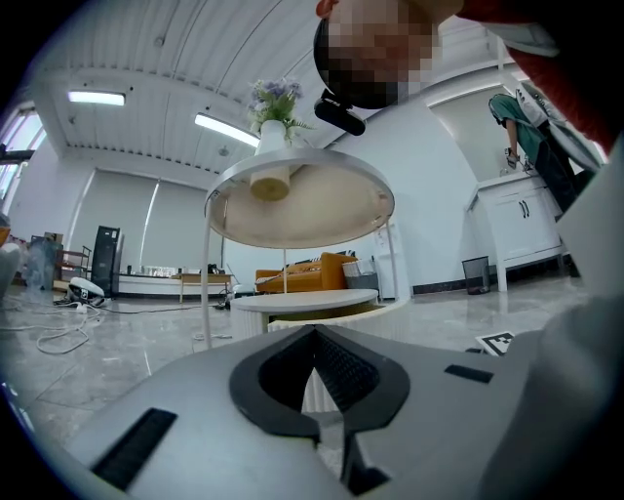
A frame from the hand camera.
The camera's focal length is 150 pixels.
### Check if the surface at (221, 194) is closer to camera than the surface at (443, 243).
Yep

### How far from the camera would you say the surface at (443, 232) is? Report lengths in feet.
4.1 feet

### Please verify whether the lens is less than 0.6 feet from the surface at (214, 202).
Nope

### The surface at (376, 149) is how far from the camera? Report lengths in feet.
5.9 feet

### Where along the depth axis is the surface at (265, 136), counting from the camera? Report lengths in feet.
1.0 feet

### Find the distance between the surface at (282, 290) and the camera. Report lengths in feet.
6.4 feet

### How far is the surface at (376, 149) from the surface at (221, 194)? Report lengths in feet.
7.7 feet

